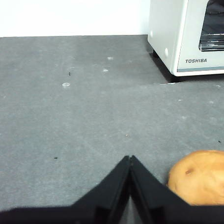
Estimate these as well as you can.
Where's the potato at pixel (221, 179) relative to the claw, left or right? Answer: Right
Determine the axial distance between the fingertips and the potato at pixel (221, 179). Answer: Around 2.2 inches
